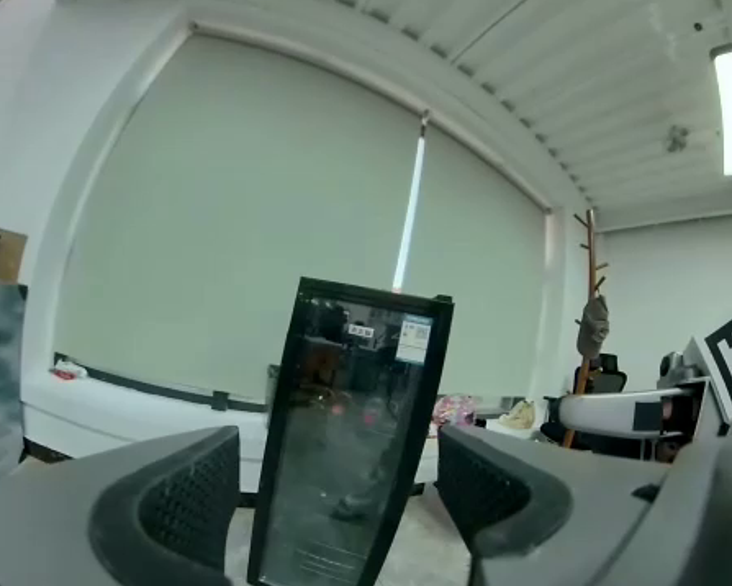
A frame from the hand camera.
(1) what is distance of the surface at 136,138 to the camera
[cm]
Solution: 85.9 cm
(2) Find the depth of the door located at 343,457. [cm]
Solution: 52.3 cm
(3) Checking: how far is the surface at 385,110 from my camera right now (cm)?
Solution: 150.2 cm
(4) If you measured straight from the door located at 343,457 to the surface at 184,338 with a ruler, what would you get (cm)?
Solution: 94.8 cm
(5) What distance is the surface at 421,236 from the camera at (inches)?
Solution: 62.1 in
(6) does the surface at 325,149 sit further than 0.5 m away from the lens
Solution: yes
